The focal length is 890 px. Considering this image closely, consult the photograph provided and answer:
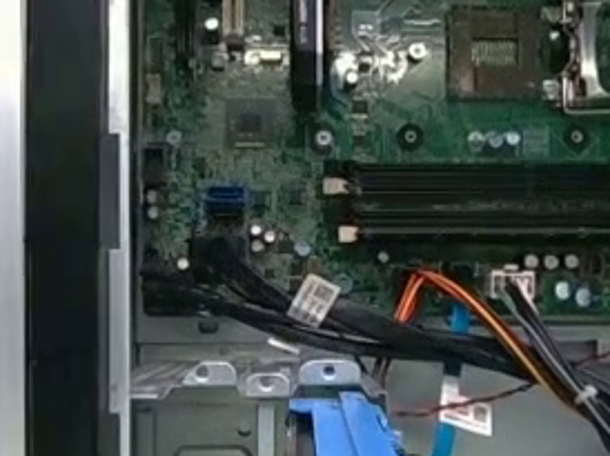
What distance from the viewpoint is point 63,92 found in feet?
0.78

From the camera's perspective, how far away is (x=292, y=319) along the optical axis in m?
0.33

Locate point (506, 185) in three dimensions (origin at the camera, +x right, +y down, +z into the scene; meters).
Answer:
(0.088, -0.018, 0.390)

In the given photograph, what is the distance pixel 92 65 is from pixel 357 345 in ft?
0.49

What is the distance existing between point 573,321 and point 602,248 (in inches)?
1.42

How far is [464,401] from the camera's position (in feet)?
1.13

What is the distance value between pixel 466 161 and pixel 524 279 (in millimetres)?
60

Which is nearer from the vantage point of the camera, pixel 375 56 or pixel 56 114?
pixel 56 114

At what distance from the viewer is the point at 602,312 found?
0.40 metres

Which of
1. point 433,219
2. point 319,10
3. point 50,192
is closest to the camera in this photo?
point 50,192

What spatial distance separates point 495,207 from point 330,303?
0.339ft

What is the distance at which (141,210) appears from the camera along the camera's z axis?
0.39 metres

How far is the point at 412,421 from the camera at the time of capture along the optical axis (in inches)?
15.82

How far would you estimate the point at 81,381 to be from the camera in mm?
233

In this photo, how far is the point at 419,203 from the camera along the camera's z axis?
385 millimetres

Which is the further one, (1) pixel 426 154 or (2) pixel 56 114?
(1) pixel 426 154

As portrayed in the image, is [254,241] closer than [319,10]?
No

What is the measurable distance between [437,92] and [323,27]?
0.284ft

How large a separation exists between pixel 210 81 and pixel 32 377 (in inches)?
7.89

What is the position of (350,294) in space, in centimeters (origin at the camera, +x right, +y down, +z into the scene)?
(2.0, 3.0, 39.3)

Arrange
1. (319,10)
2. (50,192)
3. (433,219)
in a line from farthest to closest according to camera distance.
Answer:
(433,219)
(319,10)
(50,192)

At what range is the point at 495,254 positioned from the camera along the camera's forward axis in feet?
1.27

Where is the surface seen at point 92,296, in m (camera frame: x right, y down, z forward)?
(-0.057, 0.019, 0.235)
